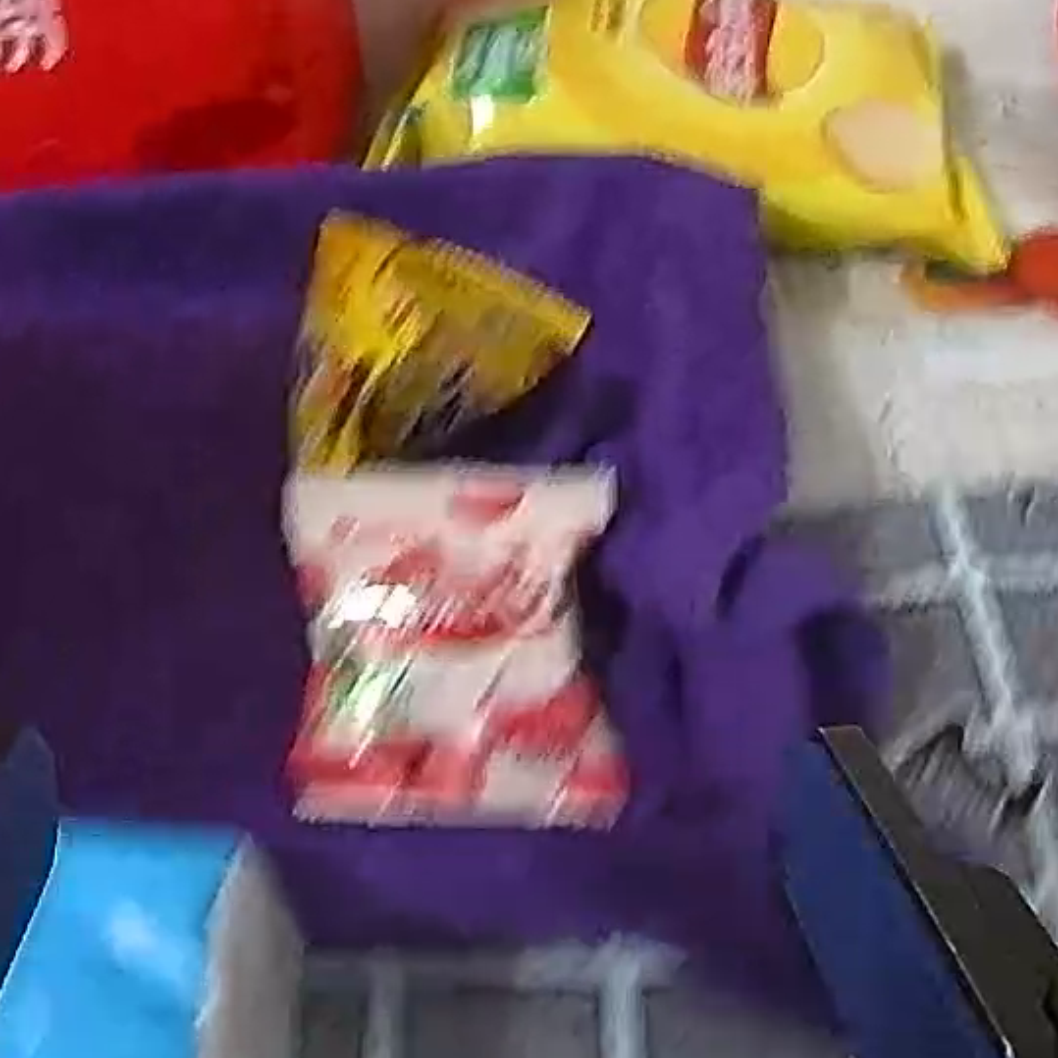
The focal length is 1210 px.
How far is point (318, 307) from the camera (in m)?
0.275
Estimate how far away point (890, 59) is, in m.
0.354
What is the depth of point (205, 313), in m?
0.341
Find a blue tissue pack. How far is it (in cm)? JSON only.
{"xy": [110, 1047], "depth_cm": 14.5}
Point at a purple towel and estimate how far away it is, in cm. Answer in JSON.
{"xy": [101, 468], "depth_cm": 30.4}
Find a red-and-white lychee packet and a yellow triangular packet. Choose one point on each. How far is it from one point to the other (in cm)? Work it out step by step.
Red-and-white lychee packet: pixel (458, 636), depth ≈ 22.9 cm
Yellow triangular packet: pixel (421, 324), depth ≈ 24.6 cm
Offset in the image plane ≈ 6.1 cm
Depth offset = 24.6 − 22.9 = 1.7 cm
Distance = √(offset in the image plane² + depth offset²) = √(6.1² + 1.7²) = 6.3 cm
